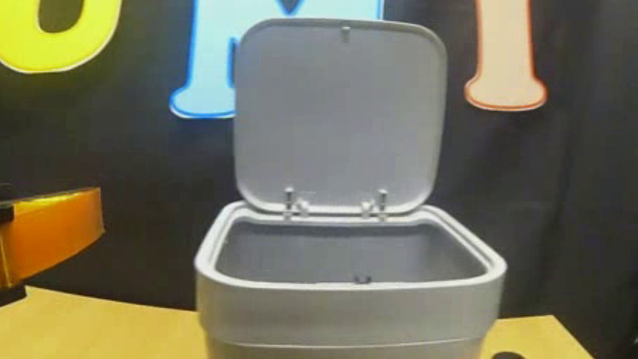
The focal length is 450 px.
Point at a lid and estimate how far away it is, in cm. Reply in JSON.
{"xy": [336, 77], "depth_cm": 39.8}
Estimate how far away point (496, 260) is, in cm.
29.1
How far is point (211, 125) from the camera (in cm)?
67.9
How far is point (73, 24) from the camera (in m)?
0.64
